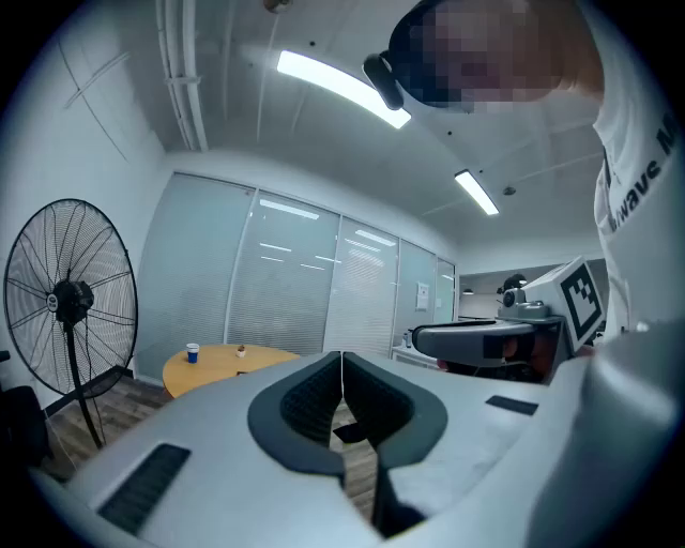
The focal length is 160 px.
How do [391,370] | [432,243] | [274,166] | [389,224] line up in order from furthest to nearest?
[432,243], [389,224], [274,166], [391,370]

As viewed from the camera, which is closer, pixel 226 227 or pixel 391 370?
pixel 391 370

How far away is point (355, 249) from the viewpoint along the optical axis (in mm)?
2208

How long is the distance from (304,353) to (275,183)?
2.111 metres

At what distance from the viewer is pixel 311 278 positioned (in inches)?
74.53

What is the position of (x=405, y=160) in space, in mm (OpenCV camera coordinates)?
(1043, -1907, 2278)

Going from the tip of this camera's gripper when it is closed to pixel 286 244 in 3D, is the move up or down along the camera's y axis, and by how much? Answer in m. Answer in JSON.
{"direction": "up", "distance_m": 0.391}

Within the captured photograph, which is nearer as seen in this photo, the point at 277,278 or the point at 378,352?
the point at 277,278

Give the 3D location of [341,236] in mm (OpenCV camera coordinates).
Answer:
(-11, -507, 2129)

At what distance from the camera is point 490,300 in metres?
3.545

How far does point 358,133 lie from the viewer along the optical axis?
1.956 metres

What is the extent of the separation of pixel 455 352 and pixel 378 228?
248.2 cm

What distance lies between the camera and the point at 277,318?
1.674 meters

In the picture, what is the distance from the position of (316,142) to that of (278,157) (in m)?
0.697

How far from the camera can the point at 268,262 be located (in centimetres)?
168.6

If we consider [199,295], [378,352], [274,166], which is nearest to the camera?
[199,295]

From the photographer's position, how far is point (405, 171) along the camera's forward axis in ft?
8.204

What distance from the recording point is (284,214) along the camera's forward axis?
5.942 ft

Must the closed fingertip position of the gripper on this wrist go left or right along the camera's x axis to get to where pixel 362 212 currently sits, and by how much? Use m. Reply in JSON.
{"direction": "right", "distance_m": 0.286}

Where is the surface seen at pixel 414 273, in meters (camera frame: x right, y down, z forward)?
(1.270, -0.004, 2.710)

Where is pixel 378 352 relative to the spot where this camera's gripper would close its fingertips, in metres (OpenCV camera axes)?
(0.511, 1.103, 2.082)

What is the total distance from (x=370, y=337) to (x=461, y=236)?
3.582 metres

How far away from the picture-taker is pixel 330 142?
7.059 ft

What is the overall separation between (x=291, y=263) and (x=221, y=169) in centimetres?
148.2

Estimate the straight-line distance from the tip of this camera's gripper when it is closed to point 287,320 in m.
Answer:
1.791

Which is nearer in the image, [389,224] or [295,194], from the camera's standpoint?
[295,194]

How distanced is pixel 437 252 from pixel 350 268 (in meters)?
2.182
